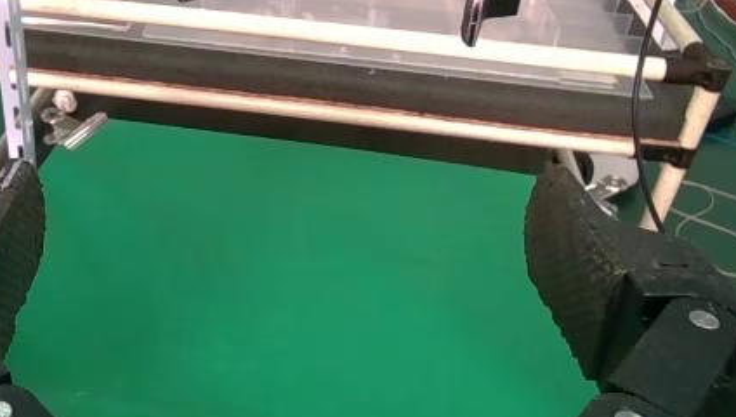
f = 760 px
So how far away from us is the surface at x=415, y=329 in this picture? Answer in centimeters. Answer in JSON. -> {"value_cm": 63.0}
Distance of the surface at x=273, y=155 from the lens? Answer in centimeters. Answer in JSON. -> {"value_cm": 78.1}
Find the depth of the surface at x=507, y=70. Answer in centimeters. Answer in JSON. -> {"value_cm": 104.0}
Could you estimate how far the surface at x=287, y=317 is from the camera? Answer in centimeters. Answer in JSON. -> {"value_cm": 61.2}
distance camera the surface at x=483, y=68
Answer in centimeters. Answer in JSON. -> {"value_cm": 103.4}
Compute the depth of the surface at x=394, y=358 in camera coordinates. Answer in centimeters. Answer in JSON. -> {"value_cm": 60.0}
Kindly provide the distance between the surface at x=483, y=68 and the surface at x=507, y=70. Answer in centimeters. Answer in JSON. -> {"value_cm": 3.3}
